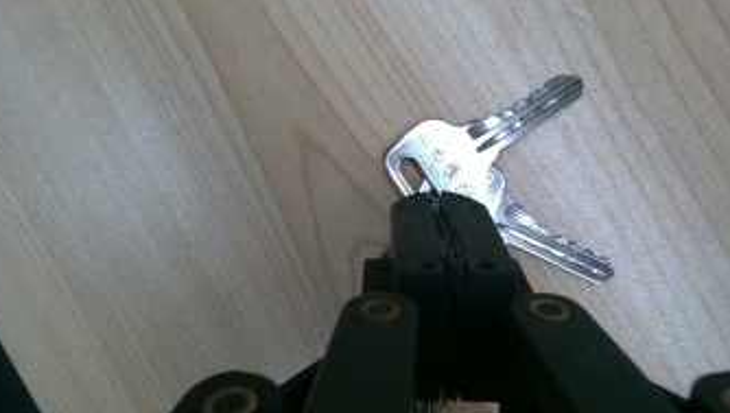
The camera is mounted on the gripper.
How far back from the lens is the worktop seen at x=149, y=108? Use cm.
12.7 cm
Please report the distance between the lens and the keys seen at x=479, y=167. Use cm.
11.4 cm
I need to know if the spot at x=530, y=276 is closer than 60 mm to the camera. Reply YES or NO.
NO
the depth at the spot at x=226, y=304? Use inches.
5.0 in
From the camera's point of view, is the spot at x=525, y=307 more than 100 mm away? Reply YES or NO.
NO
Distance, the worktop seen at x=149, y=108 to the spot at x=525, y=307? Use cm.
10.6 cm
